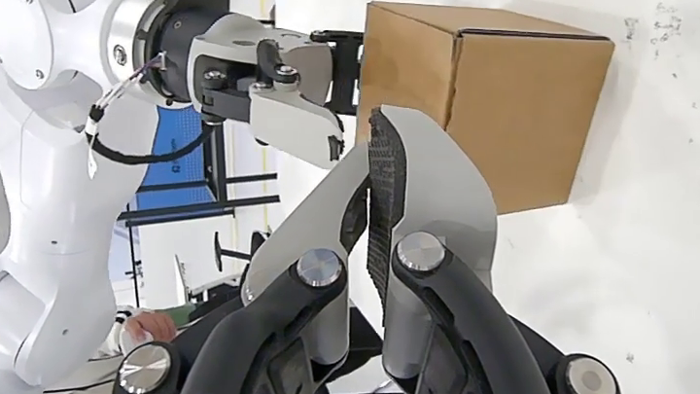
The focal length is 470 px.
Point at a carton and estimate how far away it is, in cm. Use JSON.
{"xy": [504, 109], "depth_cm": 18.7}
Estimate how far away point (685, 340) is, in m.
0.174
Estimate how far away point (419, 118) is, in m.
0.110
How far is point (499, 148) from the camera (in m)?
0.194
